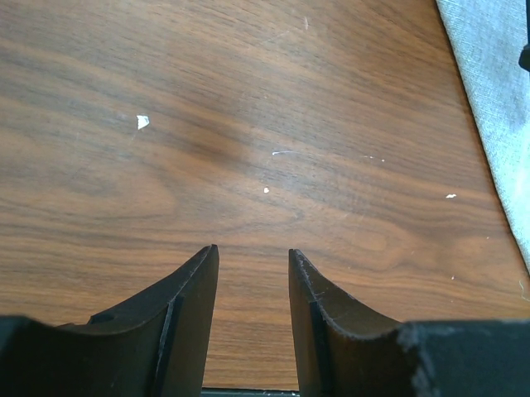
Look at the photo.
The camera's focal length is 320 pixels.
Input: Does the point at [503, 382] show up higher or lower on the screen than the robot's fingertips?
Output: lower
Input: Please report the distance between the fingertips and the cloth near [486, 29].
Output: 0.204m
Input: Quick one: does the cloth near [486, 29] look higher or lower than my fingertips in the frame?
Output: higher
